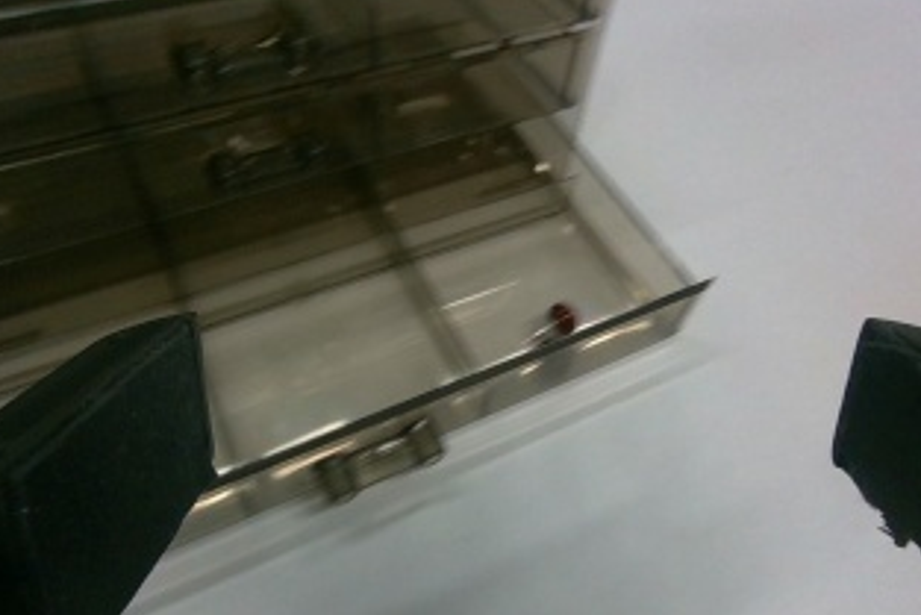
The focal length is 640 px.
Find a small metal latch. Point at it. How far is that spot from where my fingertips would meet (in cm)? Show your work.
Where the fingertips would meet: at (516, 357), depth ≈ 11.4 cm
Small metal latch: at (351, 469), depth ≈ 17.2 cm
Ahead = object depth - fingertip depth = 17.2 - 11.4 = 5.8 cm
Right of the fingertips ≈ -3.9 cm
Down from the fingertips ≈ 3.4 cm
Distance = sqrt(ahead^2 + right^2 + down^2) = sqrt(5.8^2 + (-3.9)^2 + 3.4^2) = 7.8 cm
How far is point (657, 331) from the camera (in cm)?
21.4
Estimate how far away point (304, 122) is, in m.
0.184
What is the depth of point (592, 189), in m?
0.264
